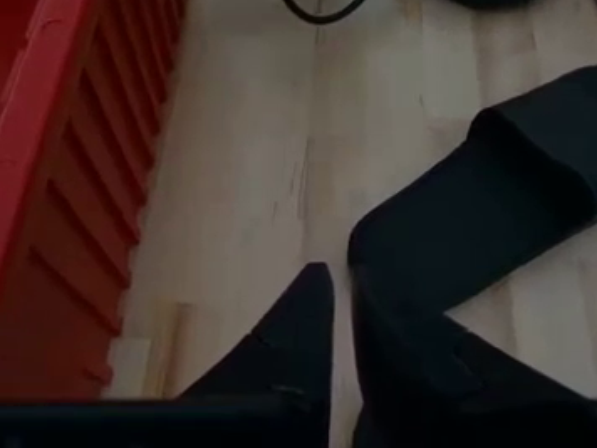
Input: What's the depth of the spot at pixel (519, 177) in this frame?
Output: About 35.3 cm.
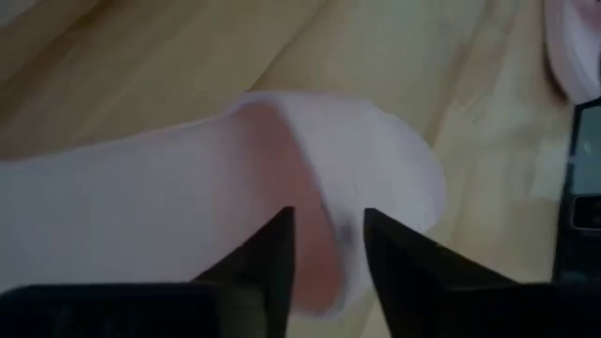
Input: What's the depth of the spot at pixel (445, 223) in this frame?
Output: About 22.9 cm.
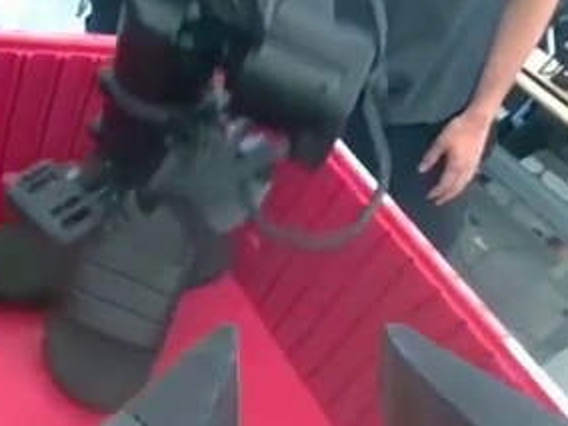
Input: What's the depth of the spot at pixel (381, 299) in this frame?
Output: About 56.3 cm.
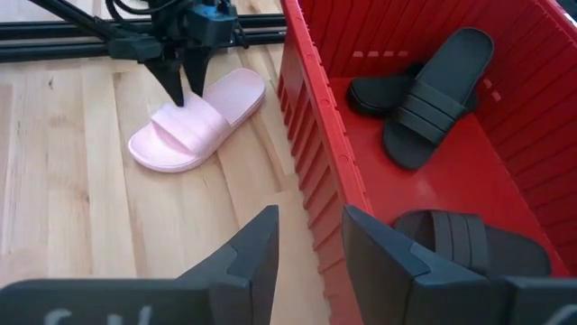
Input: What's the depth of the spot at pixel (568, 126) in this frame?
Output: About 43.6 cm.
